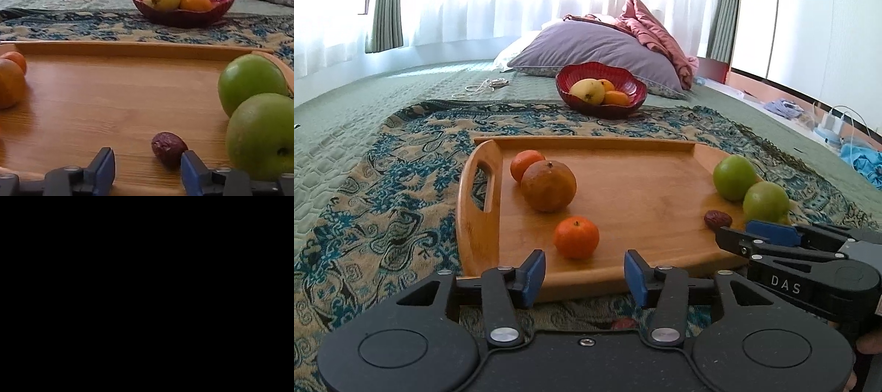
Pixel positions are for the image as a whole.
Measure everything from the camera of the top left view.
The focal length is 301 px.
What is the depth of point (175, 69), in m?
0.342
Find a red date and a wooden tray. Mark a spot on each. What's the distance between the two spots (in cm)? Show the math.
Red date: pixel (169, 145), depth ≈ 19.4 cm
Wooden tray: pixel (112, 92), depth ≈ 29.6 cm
Gap across the image ≈ 5.8 cm
Depth gap = 29.6 − 19.4 = 10.2 cm
Distance = √(gap across the image² + depth gap²) = √(5.8² + 10.2²) = 11.7 cm
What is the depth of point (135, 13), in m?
0.599
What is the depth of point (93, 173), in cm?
9.7
